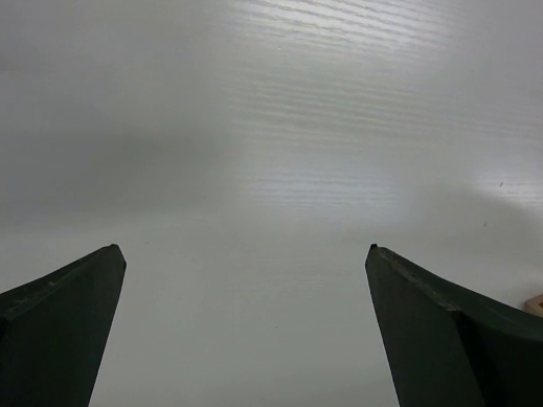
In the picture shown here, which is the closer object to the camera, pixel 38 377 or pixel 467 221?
pixel 38 377

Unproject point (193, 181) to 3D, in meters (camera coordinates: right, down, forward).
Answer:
(-0.048, -0.013, 0.248)

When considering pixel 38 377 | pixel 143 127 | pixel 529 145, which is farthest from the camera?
pixel 529 145

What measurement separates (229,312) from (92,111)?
168mm

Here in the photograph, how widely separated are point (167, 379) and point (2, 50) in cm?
25.0

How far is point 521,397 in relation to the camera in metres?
0.062

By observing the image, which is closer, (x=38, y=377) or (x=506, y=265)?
(x=38, y=377)

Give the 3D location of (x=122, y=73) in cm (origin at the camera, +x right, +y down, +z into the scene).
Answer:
(-7.7, -6.8, 21.1)

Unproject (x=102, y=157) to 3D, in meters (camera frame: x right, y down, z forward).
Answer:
(-0.095, -0.026, 0.228)

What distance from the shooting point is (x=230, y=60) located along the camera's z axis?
221mm

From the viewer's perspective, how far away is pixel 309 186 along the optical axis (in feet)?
0.884

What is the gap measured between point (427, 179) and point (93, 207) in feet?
0.727

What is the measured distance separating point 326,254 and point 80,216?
0.168 m

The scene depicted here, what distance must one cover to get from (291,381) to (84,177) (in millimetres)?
243

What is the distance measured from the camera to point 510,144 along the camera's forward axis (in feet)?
0.965

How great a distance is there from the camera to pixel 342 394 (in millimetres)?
379

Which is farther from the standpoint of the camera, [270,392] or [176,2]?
[270,392]

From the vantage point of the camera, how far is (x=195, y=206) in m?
0.256

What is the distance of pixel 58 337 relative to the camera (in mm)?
100

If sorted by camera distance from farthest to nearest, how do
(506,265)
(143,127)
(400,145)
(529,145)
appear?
(506,265) > (529,145) > (400,145) > (143,127)

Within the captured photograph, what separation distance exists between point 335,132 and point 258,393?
234 millimetres

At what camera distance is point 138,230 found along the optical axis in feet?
0.833

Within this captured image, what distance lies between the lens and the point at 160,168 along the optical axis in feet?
0.784
